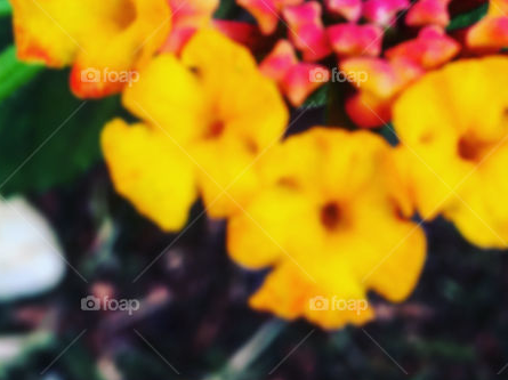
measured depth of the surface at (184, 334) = 15.9 centimetres
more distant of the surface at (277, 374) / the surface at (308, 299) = The surface at (277, 374)
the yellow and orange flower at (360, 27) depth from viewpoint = 9.7 centimetres
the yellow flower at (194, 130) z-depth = 9.3 centimetres
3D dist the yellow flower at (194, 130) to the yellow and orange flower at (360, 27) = 1.1 centimetres
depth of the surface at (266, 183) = 9.2 centimetres
